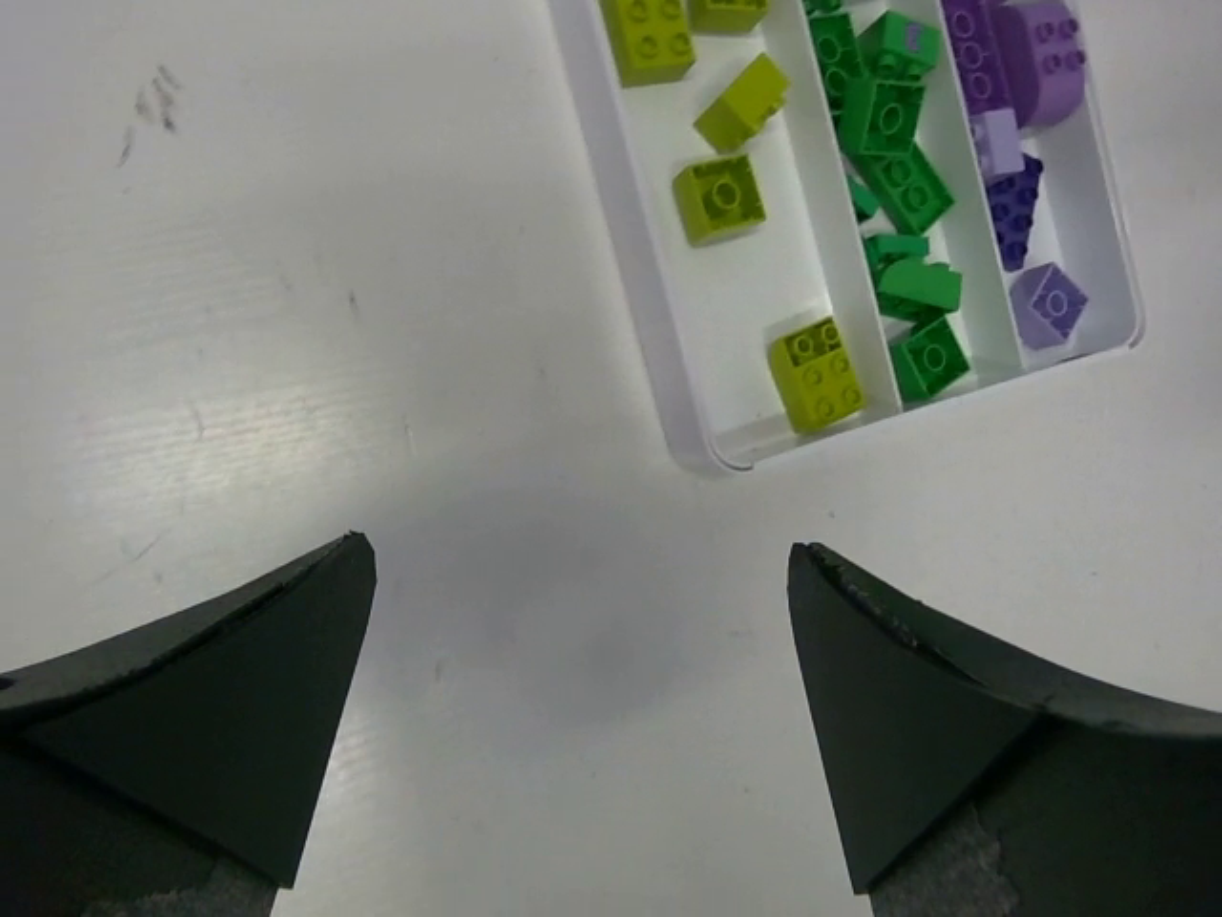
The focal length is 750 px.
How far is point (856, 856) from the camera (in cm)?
11.1
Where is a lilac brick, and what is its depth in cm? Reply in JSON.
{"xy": [1045, 300], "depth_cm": 39.6}
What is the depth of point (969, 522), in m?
0.409
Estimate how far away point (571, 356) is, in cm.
34.2
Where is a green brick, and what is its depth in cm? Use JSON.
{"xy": [718, 201], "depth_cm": 33.8}
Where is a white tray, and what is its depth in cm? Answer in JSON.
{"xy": [711, 306], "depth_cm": 35.9}
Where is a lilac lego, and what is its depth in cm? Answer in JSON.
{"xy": [969, 27], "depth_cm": 38.3}
